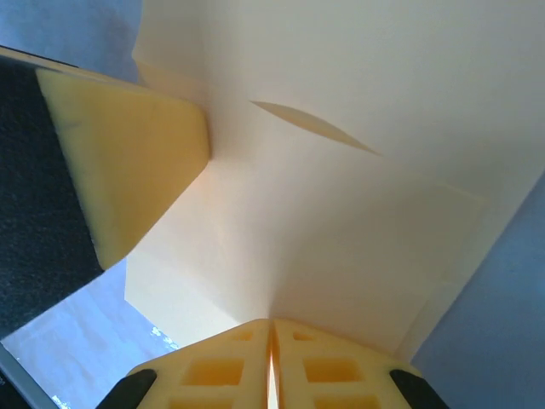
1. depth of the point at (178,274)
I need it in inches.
4.4
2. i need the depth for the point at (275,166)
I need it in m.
0.079
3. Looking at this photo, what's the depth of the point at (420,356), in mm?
72
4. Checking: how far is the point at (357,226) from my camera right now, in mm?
72
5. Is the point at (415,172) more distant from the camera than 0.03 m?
yes
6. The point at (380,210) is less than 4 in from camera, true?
yes
